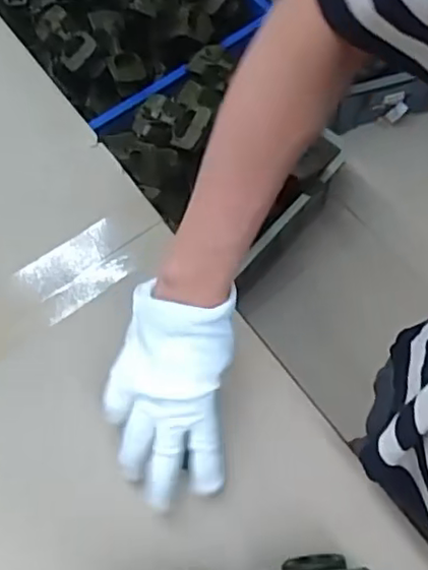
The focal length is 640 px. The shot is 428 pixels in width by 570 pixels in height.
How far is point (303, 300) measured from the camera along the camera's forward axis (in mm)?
1363

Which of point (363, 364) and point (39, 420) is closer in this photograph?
point (39, 420)

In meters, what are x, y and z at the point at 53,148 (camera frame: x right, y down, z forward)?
(-0.155, -0.134, 0.626)

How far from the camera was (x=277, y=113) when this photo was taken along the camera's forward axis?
0.401 m

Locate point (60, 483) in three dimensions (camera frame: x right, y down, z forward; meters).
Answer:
(-0.121, 0.157, 0.530)

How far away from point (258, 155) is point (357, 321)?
1.014 meters

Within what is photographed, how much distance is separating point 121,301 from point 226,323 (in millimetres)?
152

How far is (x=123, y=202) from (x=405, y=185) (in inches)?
34.92

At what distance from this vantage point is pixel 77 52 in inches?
49.13

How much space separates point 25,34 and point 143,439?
109.6 centimetres

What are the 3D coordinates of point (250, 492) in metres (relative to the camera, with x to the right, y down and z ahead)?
(0.031, 0.167, 0.531)

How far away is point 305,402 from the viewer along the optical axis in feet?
1.799

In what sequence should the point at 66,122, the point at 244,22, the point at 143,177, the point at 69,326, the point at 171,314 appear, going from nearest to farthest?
1. the point at 171,314
2. the point at 69,326
3. the point at 66,122
4. the point at 143,177
5. the point at 244,22

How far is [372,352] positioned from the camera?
1.357 metres

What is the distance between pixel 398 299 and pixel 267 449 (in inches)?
35.35

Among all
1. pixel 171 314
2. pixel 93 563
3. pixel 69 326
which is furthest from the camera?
pixel 69 326

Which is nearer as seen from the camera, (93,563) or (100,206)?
(93,563)

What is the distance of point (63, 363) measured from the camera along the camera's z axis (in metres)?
0.560

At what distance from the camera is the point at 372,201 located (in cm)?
133.8

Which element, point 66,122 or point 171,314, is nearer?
point 171,314

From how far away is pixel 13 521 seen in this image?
1.678ft

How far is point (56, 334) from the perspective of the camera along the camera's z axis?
22.25 inches

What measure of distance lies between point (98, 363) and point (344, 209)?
2.932ft
